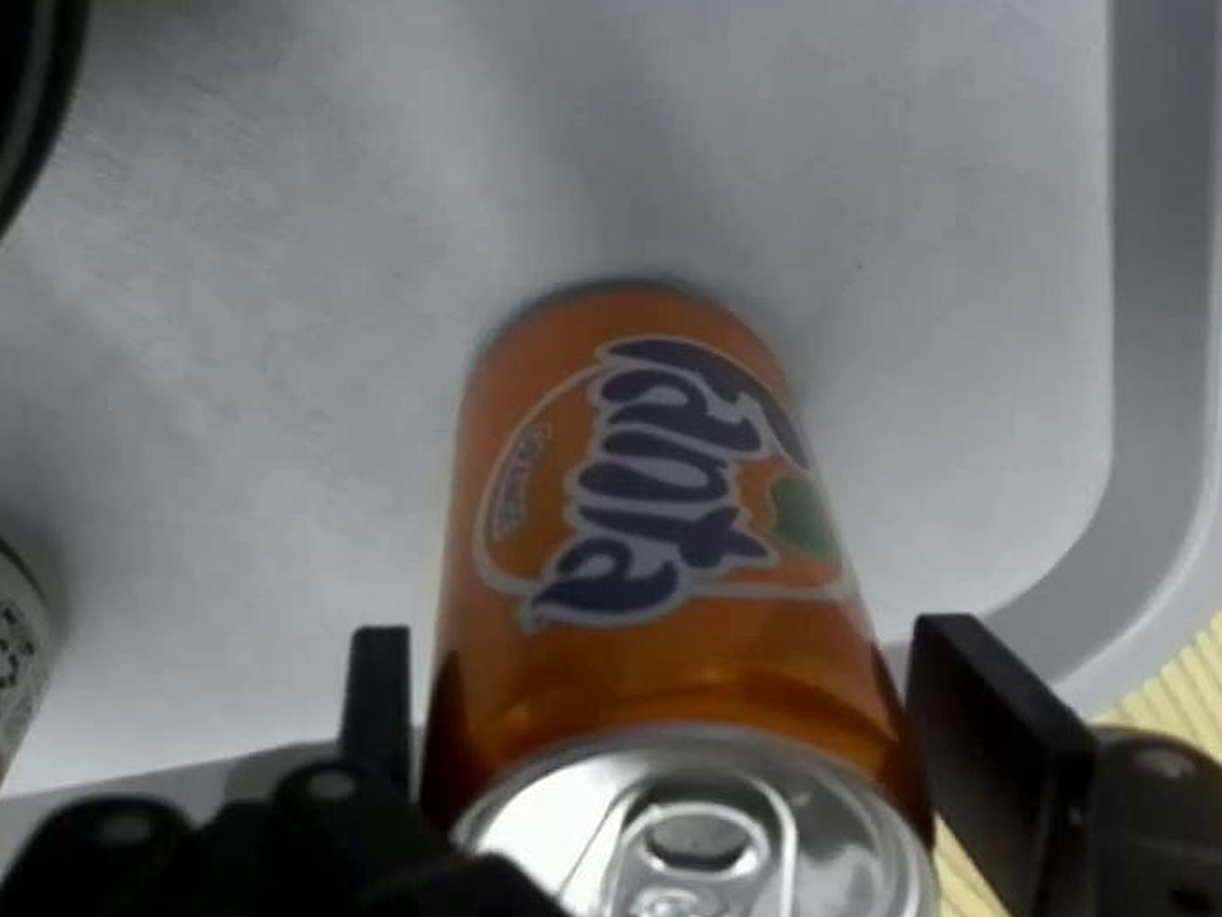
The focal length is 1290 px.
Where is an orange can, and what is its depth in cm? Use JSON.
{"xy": [666, 748], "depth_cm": 13.0}
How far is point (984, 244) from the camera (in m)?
0.199
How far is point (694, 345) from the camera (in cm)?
18.7
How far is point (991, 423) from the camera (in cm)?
21.6
